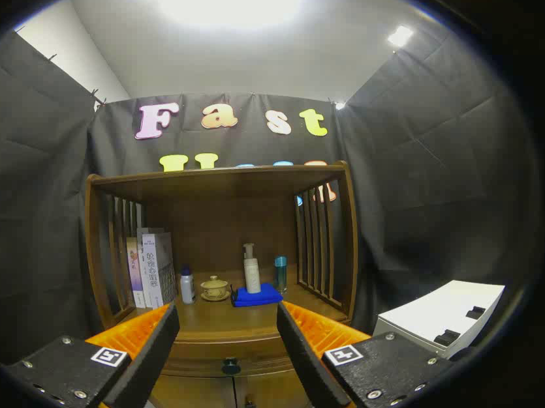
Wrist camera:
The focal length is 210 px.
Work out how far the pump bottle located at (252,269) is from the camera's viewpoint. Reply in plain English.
The distance from the camera to the pump bottle located at (252,269) is 60.8 cm.
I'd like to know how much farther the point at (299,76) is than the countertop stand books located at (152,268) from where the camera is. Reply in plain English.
The additional distance from the camera to the point at (299,76), beyond the countertop stand books located at (152,268), is 178.7 cm.
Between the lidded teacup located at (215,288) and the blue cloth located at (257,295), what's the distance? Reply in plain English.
The blue cloth located at (257,295) lies at a distance from the lidded teacup located at (215,288) of about 12.2 cm.
